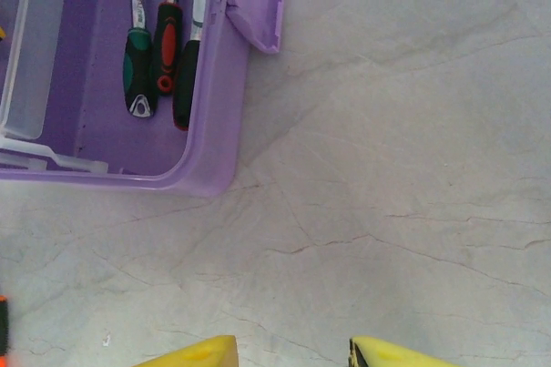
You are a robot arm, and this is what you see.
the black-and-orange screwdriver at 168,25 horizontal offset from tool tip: 3.5 in left
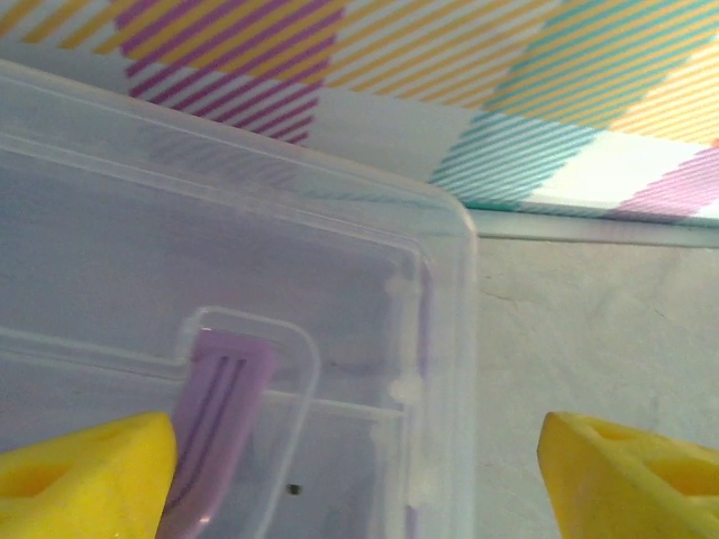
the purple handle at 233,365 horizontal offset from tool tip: 1.2 in left
